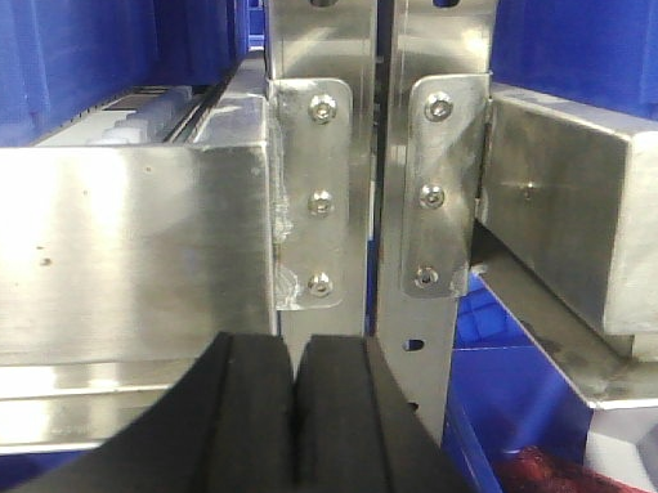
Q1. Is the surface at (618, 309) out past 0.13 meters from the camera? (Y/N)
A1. Y.

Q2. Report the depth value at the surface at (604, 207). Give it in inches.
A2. 8.7 inches.

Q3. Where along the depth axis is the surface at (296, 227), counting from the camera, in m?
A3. 0.312 meters.

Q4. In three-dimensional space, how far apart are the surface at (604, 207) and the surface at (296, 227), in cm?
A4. 14.1 centimeters.

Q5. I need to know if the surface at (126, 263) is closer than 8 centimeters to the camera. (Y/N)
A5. N.

